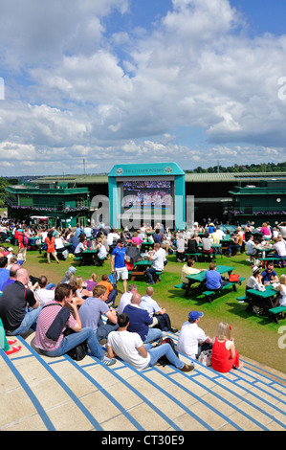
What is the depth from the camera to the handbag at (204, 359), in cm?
602.5
